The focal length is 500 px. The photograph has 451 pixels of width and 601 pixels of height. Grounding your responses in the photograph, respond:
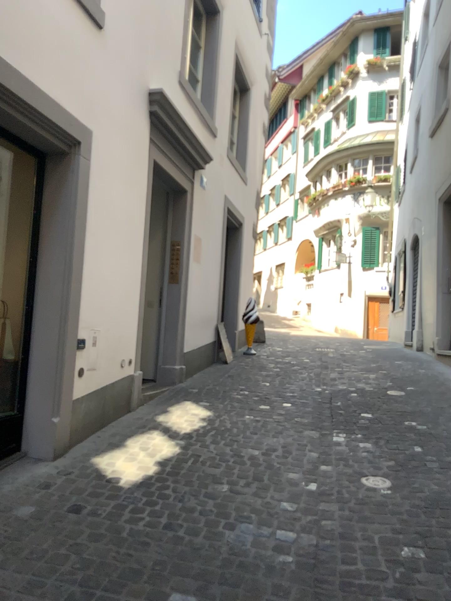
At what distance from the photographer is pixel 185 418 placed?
14.2ft

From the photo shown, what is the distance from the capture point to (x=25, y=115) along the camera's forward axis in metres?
2.92

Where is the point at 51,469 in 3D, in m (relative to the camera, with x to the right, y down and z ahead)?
(-1.08, 1.05, 3.08)

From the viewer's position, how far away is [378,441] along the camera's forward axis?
3.88 meters

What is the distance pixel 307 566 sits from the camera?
7.35 feet

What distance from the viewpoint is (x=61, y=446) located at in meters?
3.38

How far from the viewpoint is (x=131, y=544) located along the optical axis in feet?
7.59

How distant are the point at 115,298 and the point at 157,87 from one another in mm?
2078

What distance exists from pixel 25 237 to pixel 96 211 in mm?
532

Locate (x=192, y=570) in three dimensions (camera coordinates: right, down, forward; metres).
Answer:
(-0.15, 1.17, 2.14)

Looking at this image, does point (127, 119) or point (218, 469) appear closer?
point (218, 469)

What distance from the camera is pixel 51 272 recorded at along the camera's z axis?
3379mm

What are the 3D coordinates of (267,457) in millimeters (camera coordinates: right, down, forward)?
(290, 1117, 3506)

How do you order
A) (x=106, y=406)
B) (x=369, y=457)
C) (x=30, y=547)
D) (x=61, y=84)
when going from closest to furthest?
(x=30, y=547) < (x=61, y=84) < (x=369, y=457) < (x=106, y=406)

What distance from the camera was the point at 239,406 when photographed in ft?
15.8

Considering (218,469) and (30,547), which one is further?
(218,469)

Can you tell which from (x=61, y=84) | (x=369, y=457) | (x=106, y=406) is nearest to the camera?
(x=61, y=84)

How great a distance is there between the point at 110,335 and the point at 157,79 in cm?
246

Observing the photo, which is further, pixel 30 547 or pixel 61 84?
pixel 61 84

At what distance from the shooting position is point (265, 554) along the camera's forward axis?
2311 millimetres

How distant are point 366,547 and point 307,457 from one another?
1.13m

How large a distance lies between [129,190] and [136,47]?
1.21 metres

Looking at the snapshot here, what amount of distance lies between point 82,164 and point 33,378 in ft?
4.85
